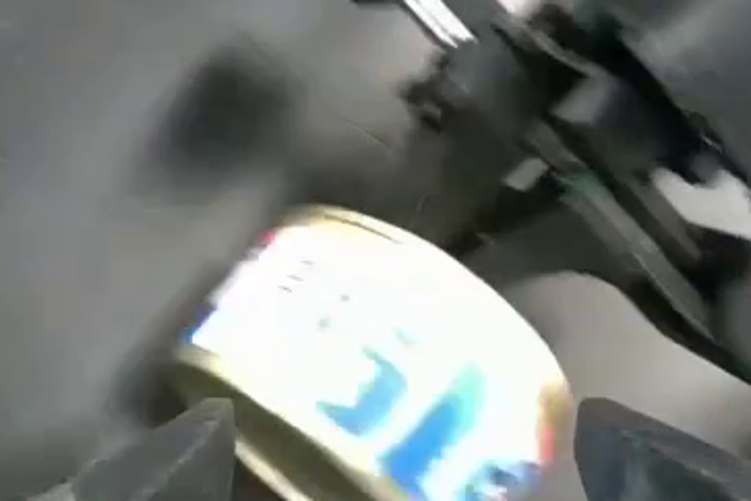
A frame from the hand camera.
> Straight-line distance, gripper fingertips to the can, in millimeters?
21 millimeters
